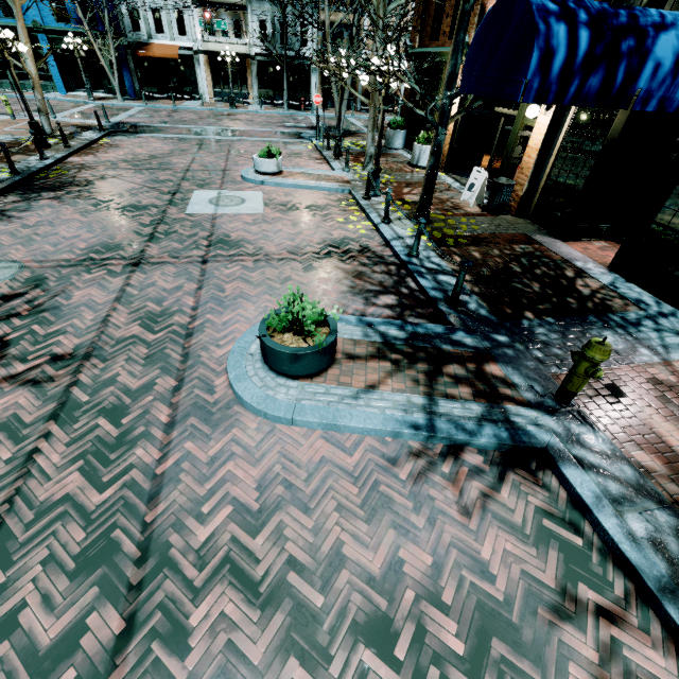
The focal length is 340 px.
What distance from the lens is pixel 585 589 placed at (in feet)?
9.63

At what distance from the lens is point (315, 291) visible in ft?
21.2

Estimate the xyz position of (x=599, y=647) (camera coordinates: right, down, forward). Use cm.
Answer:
(203, 240, 264)

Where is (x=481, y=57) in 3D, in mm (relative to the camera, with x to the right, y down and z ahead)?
(2394, -4761, 5738)

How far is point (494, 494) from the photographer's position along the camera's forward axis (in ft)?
11.6

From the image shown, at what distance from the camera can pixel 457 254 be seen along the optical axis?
26.0 ft

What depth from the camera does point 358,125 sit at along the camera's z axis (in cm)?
2431

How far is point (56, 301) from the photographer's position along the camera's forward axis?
18.6 ft

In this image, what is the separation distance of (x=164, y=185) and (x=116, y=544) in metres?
11.0

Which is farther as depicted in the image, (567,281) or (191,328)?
(567,281)

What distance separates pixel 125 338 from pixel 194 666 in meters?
4.15

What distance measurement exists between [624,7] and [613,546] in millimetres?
7265

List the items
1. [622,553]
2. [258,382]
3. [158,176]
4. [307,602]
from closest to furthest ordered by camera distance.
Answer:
[307,602] → [622,553] → [258,382] → [158,176]

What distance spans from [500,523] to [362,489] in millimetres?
1374

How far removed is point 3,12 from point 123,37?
828cm

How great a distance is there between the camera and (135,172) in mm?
11812

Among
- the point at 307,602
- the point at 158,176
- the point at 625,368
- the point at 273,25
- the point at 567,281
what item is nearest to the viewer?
the point at 307,602

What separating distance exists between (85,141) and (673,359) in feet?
66.3

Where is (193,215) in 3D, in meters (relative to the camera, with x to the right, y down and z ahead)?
(-3.88, -3.29, 9.02)

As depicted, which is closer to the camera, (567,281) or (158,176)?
(567,281)

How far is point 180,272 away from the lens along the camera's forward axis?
6699 millimetres

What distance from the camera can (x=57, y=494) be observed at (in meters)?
3.27
